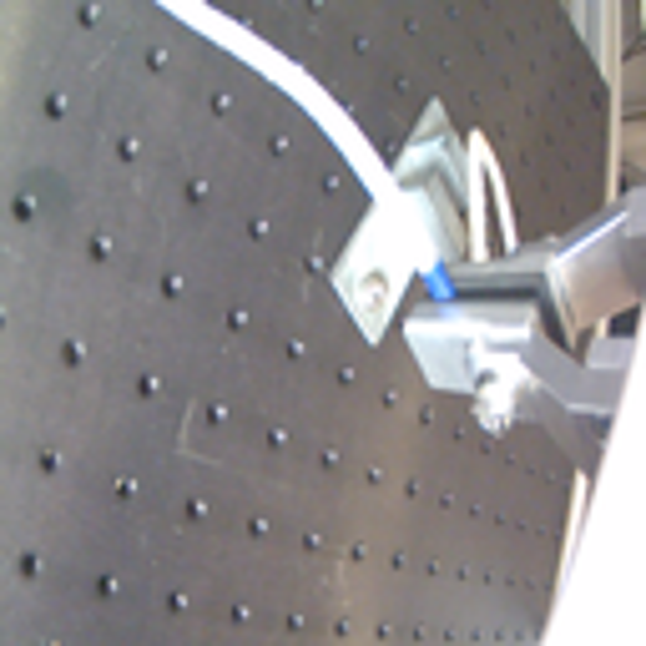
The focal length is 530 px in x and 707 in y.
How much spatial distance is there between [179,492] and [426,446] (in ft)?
0.375

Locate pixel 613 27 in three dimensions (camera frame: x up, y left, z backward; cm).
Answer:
(20.1, -26.8, -40.9)

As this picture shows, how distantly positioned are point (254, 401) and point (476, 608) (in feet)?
0.523

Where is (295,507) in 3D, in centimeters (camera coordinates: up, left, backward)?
(-5.1, 0.8, -18.8)

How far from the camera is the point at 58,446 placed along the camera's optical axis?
13.9cm

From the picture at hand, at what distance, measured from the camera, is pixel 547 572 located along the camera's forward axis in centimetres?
30.1

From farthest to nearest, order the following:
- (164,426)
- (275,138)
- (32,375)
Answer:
(275,138)
(164,426)
(32,375)

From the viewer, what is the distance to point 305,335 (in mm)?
191

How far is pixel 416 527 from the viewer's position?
226 mm

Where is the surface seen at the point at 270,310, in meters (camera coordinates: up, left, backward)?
(0.003, 0.017, -0.182)

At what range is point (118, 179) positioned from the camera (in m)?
0.150

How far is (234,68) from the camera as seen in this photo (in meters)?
0.173

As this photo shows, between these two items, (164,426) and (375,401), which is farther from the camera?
(375,401)

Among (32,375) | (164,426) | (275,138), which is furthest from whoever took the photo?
(275,138)

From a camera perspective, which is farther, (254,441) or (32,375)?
(254,441)

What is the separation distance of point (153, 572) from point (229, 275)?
7.7cm

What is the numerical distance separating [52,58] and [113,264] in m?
0.051

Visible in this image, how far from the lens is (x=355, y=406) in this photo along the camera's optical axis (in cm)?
20.5

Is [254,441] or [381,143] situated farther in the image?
[381,143]

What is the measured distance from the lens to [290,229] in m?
0.187

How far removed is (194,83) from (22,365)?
3.38 inches

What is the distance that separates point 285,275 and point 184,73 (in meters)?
0.063

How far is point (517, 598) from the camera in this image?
11.01 inches
